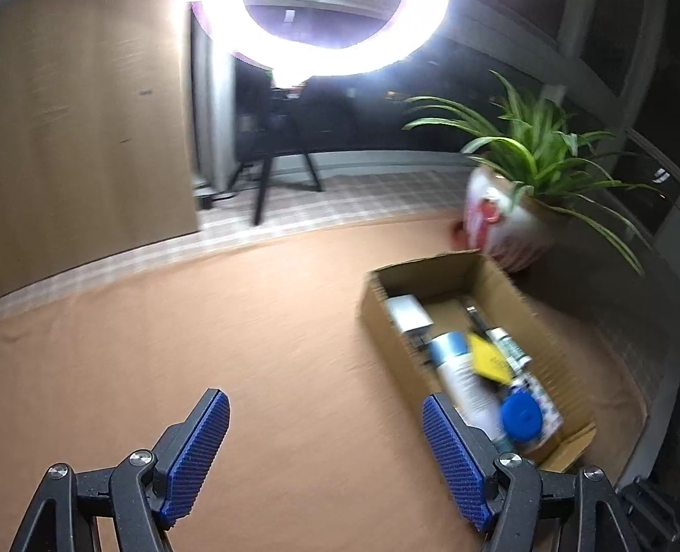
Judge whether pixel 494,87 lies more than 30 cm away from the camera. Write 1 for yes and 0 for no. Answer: 1
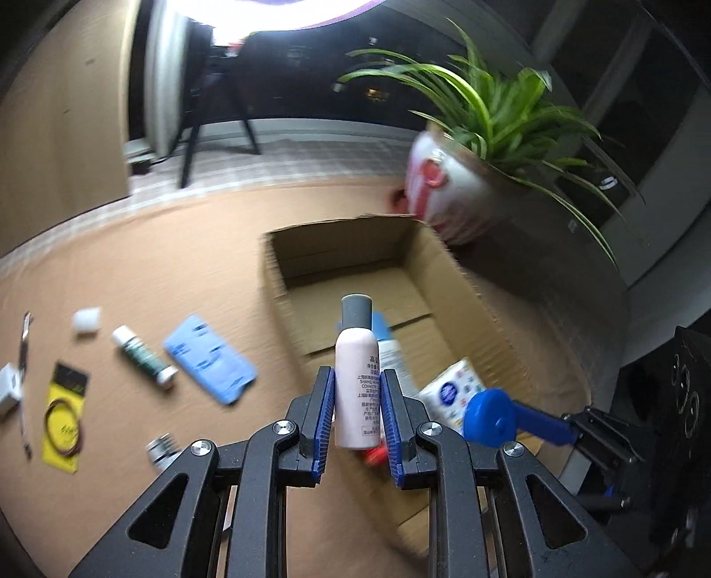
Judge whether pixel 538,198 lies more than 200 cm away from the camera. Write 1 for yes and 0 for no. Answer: 0
